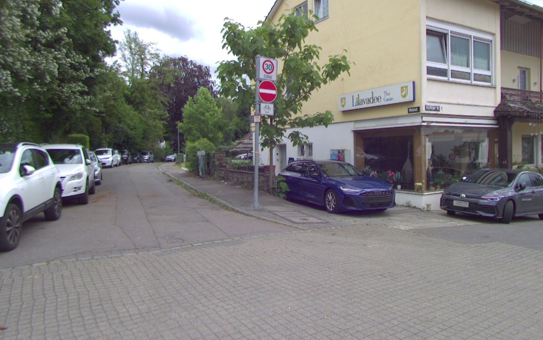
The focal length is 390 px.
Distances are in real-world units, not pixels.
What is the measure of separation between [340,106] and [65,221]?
1039 centimetres

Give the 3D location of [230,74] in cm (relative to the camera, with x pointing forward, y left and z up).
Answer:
(1179, 125, 285)

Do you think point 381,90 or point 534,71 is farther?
point 534,71

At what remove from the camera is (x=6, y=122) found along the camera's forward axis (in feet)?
36.1

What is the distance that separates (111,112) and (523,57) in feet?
105

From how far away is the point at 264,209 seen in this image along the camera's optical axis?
1006 cm

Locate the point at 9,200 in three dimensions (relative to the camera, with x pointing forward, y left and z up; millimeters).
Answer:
(6118, 4135, -465)

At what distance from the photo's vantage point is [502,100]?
46.4 feet

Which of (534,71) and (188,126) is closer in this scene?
(534,71)

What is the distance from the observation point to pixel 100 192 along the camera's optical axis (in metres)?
13.4

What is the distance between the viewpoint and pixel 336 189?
10.6 metres

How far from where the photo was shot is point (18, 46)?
10052mm

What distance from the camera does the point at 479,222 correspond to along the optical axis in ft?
32.4

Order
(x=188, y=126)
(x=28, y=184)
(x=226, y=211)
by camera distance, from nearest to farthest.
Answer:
(x=28, y=184) → (x=226, y=211) → (x=188, y=126)

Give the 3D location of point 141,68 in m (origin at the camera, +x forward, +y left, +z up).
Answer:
(54.84, 18.73, 13.99)

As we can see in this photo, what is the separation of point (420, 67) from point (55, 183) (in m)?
10.5

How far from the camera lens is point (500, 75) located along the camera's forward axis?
46.1 feet

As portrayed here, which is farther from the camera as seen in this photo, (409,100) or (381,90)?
(381,90)

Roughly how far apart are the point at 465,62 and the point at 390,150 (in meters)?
5.27

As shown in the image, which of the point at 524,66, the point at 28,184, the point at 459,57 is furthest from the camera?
the point at 524,66

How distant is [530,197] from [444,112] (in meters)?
3.44

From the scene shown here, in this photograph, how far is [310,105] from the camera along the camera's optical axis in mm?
16899

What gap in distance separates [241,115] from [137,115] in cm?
3471
